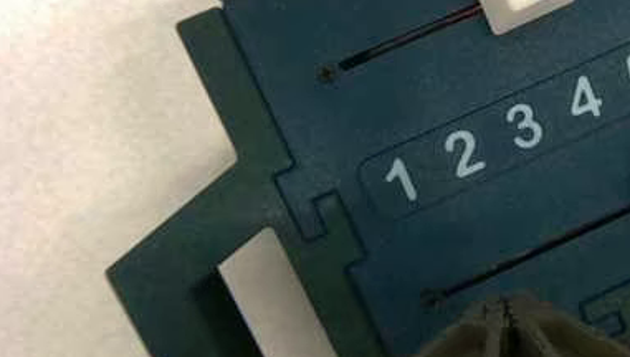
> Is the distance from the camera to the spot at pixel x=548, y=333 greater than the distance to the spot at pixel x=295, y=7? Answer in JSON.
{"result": false}
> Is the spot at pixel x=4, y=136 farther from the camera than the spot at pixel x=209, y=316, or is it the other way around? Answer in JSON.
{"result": "spot at pixel x=4, y=136"}
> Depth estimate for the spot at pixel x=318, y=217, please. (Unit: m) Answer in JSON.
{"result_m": 0.160}
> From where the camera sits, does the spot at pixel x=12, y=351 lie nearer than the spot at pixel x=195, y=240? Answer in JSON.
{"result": false}
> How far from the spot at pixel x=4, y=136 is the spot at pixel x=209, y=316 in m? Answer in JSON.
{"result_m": 0.119}
